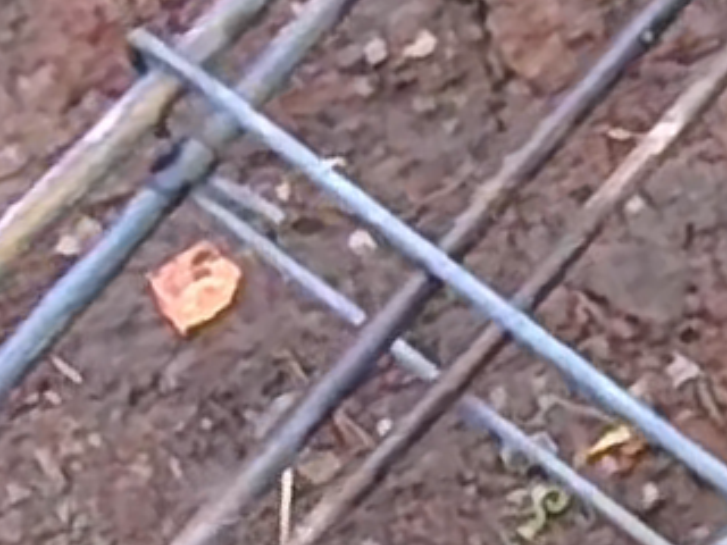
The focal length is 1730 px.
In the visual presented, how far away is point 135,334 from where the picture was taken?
2.172 ft

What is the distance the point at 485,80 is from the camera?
27.17 inches

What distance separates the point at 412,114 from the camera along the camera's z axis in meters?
0.689

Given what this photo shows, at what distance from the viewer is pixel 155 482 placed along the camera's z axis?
637 millimetres

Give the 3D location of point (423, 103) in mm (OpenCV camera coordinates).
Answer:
(24, -66, 690)

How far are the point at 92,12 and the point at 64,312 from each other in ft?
0.821

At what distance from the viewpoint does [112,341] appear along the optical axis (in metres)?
0.662

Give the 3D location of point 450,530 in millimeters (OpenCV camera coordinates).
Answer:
(32, 94, 627)

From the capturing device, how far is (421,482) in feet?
2.083

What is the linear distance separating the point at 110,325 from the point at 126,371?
2.1 cm

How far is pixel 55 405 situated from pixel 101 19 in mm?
156

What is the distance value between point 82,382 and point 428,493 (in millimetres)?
139

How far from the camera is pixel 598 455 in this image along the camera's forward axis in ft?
2.125

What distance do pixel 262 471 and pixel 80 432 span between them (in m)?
0.280

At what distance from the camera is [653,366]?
2.192ft

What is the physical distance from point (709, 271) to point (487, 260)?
87 millimetres

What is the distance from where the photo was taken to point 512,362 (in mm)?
659

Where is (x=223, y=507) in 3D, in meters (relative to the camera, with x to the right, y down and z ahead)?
(-0.031, 0.052, 0.376)
